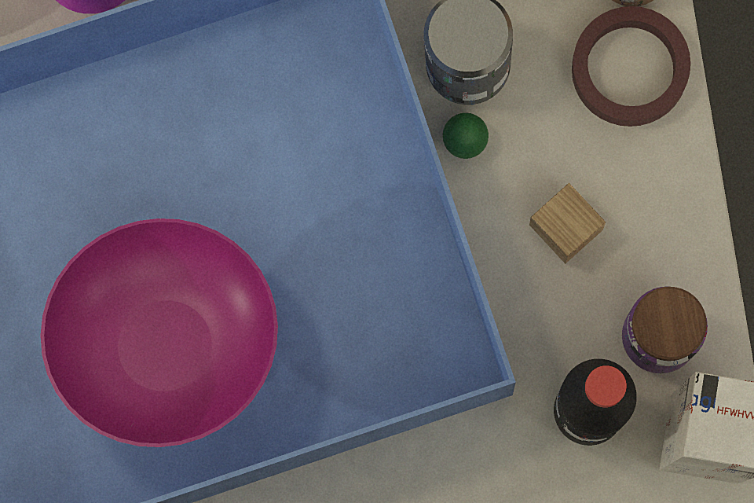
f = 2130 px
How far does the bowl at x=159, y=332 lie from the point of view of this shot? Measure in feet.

~5.9 ft

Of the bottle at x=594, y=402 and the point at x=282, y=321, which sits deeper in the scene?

the point at x=282, y=321

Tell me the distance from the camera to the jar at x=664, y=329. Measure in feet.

~5.7 ft

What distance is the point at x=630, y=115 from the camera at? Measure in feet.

~6.0 ft

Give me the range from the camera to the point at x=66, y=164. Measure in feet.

~6.1 ft

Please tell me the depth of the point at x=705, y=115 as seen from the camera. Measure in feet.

~6.1 ft

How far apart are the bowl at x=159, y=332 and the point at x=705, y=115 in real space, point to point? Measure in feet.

~1.7 ft

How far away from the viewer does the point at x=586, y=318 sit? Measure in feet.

~6.0 ft

